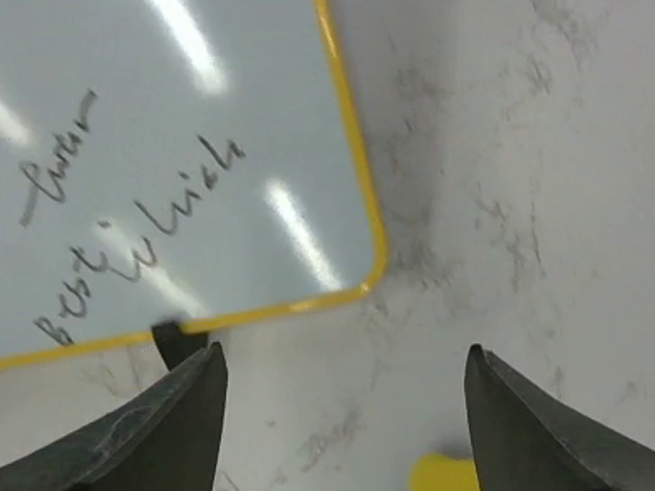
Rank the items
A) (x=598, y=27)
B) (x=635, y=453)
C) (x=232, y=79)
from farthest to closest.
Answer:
1. (x=598, y=27)
2. (x=232, y=79)
3. (x=635, y=453)

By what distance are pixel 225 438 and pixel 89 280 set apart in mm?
103

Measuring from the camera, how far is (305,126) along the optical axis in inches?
11.17

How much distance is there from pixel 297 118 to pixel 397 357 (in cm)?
12.3

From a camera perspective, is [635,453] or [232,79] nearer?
[635,453]

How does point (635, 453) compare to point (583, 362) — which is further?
point (583, 362)

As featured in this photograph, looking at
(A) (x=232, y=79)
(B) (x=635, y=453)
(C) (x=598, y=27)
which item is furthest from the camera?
(C) (x=598, y=27)

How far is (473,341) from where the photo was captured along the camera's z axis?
0.309 meters

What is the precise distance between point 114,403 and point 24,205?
0.114 metres

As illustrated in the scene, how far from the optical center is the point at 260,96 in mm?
284

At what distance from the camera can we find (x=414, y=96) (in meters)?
0.357

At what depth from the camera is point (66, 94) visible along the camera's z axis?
0.973ft

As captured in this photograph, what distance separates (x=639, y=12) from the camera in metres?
0.336

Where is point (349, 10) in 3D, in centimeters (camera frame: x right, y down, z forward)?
(1.3, -13.6, 38.5)

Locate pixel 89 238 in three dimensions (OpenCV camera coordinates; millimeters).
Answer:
(-113, -3, 316)

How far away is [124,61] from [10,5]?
0.055m

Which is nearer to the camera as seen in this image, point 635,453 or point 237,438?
point 635,453

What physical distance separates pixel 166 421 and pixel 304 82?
7.89 inches

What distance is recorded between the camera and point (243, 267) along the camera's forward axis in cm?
30.8

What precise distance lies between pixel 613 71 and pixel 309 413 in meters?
0.231

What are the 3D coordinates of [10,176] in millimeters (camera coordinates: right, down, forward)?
(-148, -32, 312)

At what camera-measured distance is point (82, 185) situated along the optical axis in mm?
308

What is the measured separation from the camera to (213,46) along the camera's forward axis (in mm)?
282
